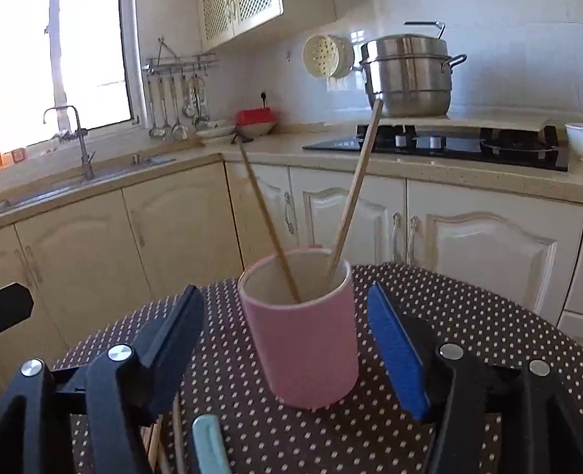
[INFO] the surface at 288,26 depth value: 1.25 m
[INFO] the surface at 102,50 depth from viewpoint: 1.31 m
[INFO] the surface at 227,203 depth (from camera): 1.30 m
[INFO] depth diff the surface at 309,32 - the surface at 148,206: 0.27 m
[INFO] true distance the surface at 422,44 to the surface at 288,26: 0.78 m
